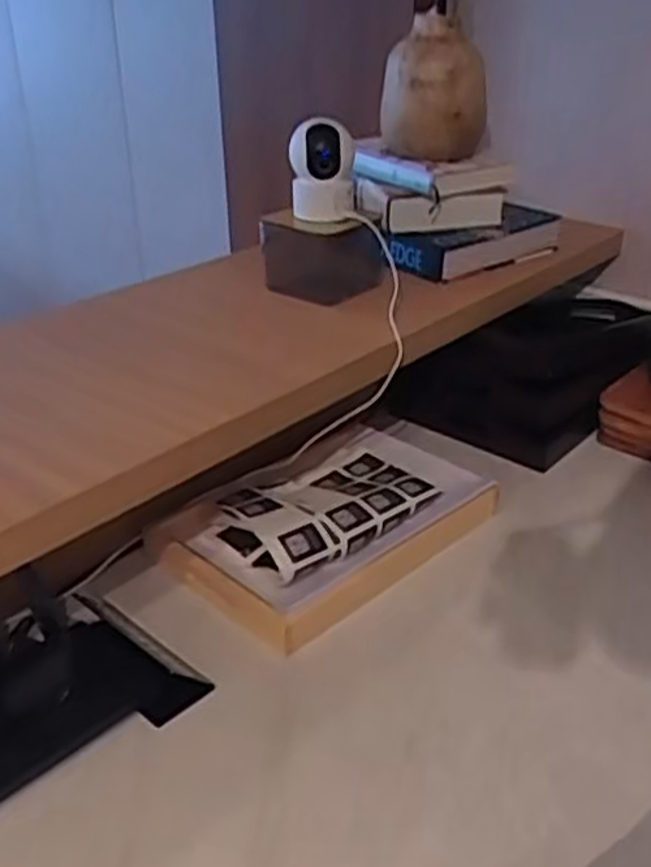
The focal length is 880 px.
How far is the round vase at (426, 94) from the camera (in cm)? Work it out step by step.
Edge pixels: (432, 7), (432, 161)
Actual span ≈ 19.1 cm
Span in pixels = 161 - 7 = 154 px
Distance = focal length · actual span / span in pixels = 880 · 19.1 / 154 = 109.1 cm
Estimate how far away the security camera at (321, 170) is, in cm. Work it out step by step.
Edge pixels: (321, 116), (320, 224)
Actual span ≈ 12.2 cm
Span in pixels = √((321 - 320)² + (224 - 116)²) = 108 px
Distance = focal length · actual span / span in pixels = 880 · 12.2 / 108 = 99.4 cm
